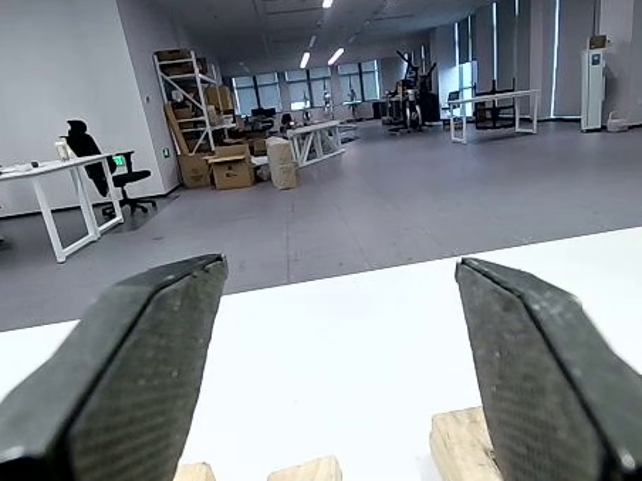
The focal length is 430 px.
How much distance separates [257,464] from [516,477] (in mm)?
216

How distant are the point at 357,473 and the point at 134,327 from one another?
0.685ft

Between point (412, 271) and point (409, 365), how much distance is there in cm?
17.1

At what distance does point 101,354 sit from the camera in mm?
61

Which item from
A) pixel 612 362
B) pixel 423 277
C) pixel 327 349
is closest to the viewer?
pixel 612 362

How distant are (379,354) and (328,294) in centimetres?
12.7

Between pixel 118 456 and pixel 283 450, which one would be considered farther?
pixel 283 450

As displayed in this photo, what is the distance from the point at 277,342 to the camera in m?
0.378

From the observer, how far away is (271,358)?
1.164 ft

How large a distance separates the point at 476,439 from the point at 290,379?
15.4 centimetres

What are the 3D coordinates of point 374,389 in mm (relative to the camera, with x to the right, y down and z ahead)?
(38, 105, 299)

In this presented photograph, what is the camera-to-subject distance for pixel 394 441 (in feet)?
0.819

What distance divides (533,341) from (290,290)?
1.377 ft

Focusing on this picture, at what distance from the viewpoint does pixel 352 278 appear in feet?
1.574

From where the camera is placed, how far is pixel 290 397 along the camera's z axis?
1.000 ft

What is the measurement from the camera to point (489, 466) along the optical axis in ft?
0.635

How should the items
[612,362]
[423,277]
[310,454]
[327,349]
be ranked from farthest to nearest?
[423,277] → [327,349] → [310,454] → [612,362]

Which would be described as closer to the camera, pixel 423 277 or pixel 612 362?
pixel 612 362

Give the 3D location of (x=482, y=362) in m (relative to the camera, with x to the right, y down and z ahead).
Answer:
(0.032, 0.025, 0.084)

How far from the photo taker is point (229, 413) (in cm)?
29.8

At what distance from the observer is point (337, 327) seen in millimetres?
387

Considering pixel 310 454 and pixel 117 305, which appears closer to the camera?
pixel 117 305

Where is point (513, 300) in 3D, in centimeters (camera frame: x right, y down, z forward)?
(3.2, 1.0, 7.0)
